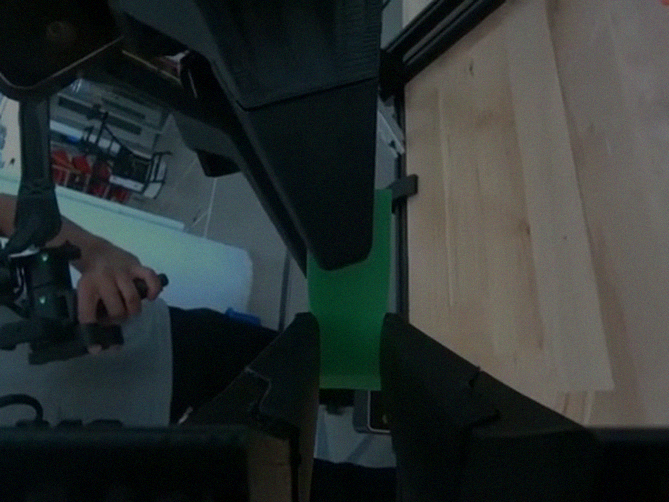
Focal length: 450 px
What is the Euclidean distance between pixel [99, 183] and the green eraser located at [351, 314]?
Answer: Approx. 5676 millimeters.
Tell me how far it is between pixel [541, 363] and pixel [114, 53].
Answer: Approx. 353 millimeters.
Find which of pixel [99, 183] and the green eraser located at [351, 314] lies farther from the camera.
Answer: Pixel [99, 183].
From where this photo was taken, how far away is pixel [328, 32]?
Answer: Approx. 84 millimeters.
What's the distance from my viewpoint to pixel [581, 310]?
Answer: Approx. 345 millimeters.
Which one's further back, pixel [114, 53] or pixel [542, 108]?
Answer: Pixel [542, 108].
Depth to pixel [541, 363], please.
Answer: Approx. 359 millimeters.
